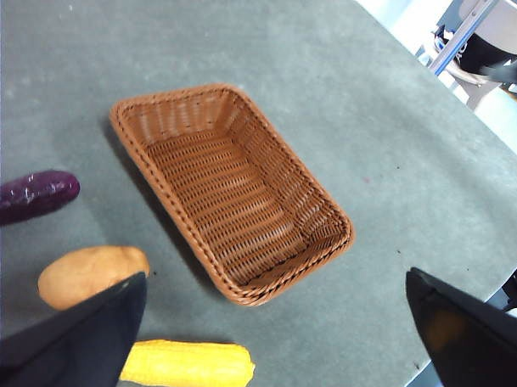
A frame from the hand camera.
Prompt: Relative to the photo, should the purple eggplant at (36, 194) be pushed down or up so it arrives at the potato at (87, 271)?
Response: down

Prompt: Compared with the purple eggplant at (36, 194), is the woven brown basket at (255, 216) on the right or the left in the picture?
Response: right

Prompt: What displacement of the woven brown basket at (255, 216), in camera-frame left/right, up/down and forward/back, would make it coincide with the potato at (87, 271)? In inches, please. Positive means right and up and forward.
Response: -5.4, -1.7, -6.5

